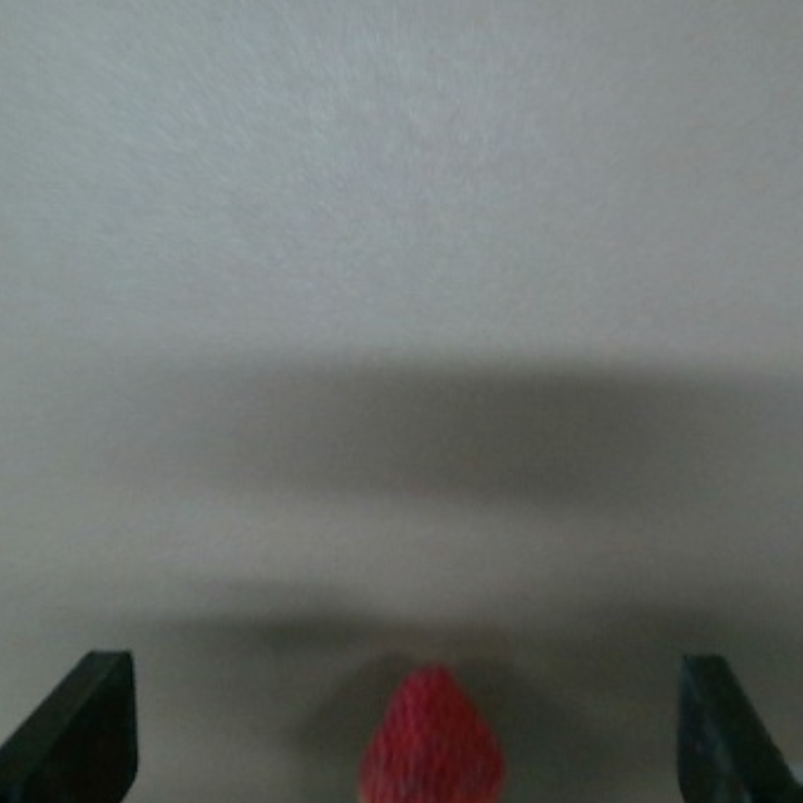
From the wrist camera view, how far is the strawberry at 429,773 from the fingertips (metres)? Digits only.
0.053
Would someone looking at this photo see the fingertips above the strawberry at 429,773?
yes
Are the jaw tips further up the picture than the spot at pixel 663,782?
yes
